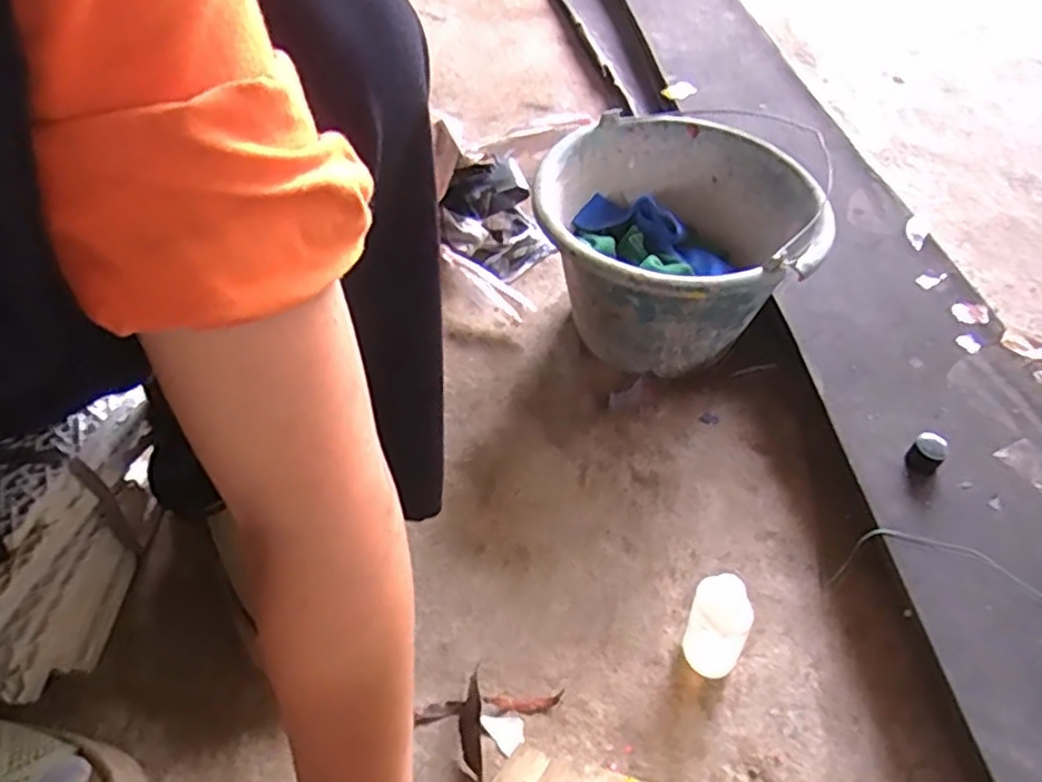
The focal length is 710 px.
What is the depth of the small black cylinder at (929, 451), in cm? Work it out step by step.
Endpoints: (939, 435), (914, 472)
Physical span ≈ 3.4 cm
Span in pixels = √((939 − 914)² + (472 − 435)²) = 45 px
Distance from the camera = focal length × physical span / span in pixels = 710 × 3.4 / 45 = 53.6 cm
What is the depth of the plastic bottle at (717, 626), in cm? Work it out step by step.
Endpoints: (733, 574), (704, 677)
Physical span ≈ 6.9 cm
Span in pixels = √((733 − 704)² + (677 − 574)²) = 107 px
Distance from the camera = focal length × physical span / span in pixels = 710 × 6.9 / 107 = 45.8 cm
